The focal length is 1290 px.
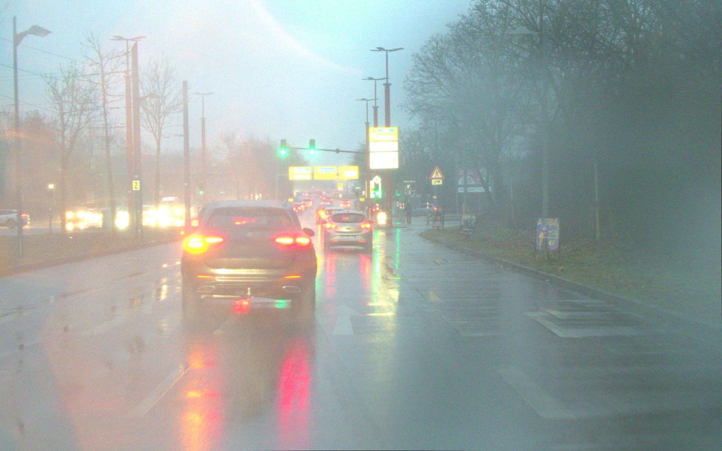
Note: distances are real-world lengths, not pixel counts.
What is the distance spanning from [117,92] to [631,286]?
29.0 metres

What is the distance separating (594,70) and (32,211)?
1719 centimetres

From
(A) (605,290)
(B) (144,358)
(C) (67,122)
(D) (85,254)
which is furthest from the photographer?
(C) (67,122)

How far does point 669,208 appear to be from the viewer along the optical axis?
32474 mm

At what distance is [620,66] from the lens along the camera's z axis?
3857 centimetres

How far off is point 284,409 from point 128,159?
39.1 metres

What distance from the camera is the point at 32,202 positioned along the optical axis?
112ft

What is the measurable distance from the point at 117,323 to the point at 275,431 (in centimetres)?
250

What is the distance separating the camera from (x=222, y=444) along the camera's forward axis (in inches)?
658

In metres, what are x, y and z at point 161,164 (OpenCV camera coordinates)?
(-8.39, -2.40, 54.86)

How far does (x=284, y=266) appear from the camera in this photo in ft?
55.8

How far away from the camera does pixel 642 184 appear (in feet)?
150

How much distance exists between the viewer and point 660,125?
44.2 m

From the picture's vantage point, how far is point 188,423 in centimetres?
1662

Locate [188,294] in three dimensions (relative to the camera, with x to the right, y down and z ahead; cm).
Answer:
(-223, 96, 1681)

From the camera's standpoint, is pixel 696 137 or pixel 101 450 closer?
pixel 101 450

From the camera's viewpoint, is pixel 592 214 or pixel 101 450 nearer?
pixel 101 450

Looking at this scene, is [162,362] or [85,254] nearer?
[162,362]

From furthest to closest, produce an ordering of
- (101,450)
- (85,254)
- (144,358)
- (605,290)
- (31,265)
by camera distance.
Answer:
(85,254)
(31,265)
(605,290)
(144,358)
(101,450)

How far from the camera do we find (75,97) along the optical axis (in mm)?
39529

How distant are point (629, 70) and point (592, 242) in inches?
208

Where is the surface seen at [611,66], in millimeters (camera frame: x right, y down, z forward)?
(7554, -4589, 38449)

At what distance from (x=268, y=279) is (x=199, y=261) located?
0.94 metres
